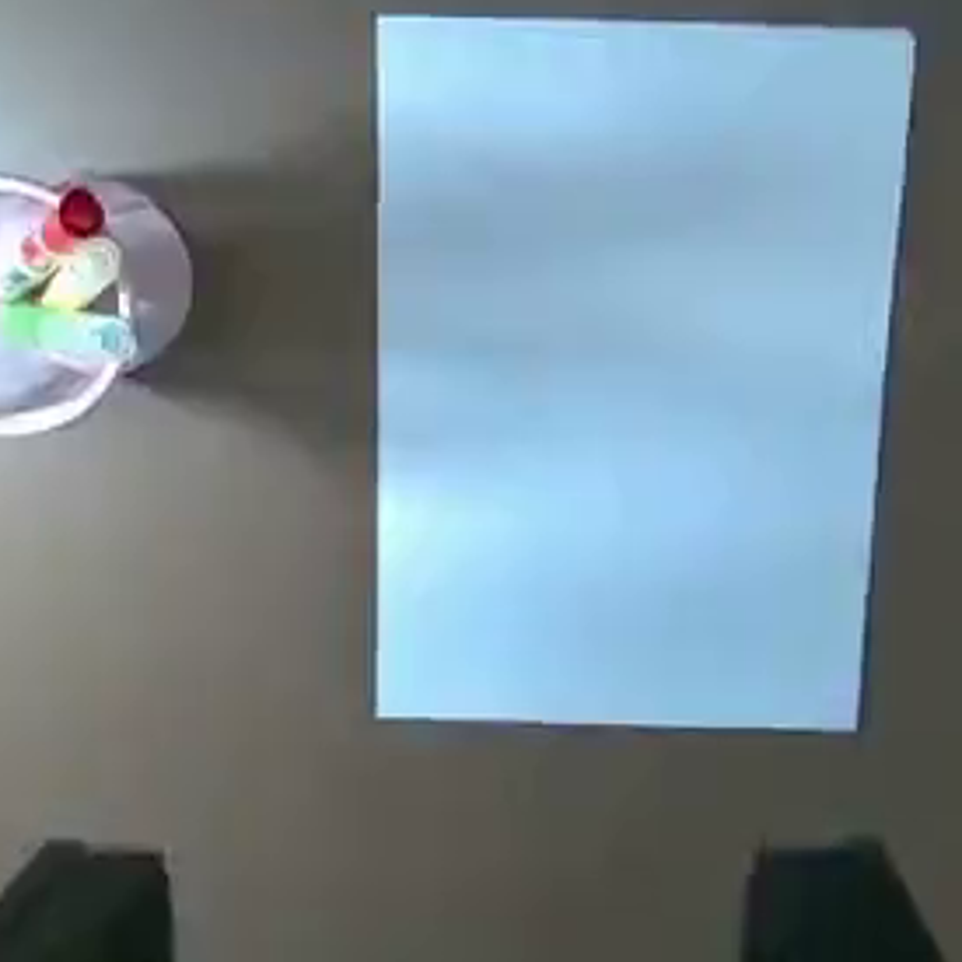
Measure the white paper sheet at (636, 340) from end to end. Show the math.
Real size ~ 29.8 cm
Edges: (624, 724), (646, 22)
Size in the image = sqrt((646 - 624)**2 + (724 - 22)**2) = 702 px
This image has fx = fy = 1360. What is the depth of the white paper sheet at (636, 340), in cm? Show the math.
Distance = focal length * real size / size in the image = 1360 * 29.8 / 702 = 57.7 cm
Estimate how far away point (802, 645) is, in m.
0.591
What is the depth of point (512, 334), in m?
0.560
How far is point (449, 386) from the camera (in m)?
0.564
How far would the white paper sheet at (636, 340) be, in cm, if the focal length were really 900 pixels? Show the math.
Distance = focal length * real size / size in the image = 900 * 29.8 / 702 = 38.2 cm
